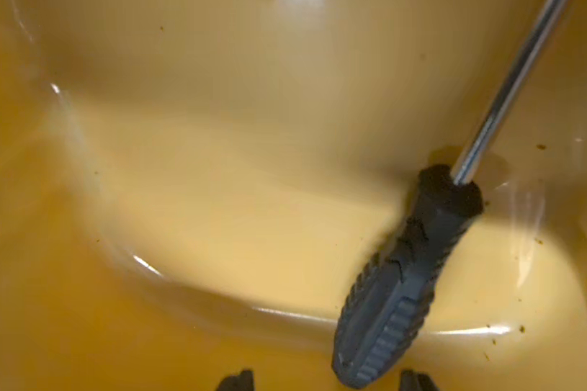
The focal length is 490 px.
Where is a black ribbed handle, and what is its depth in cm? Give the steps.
Location: (388, 302)
Edge pixels: (370, 262), (434, 295)
Apparent size = √((434 - 370)² + (295 - 262)²) = 72 px
Actual size ≈ 1.9 cm
Depth = focal length · actual size / apparent size = 490 · 1.9 / 72 = 12.9 cm
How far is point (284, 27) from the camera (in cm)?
11.1
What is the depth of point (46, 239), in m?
0.14
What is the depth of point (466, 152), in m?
0.12
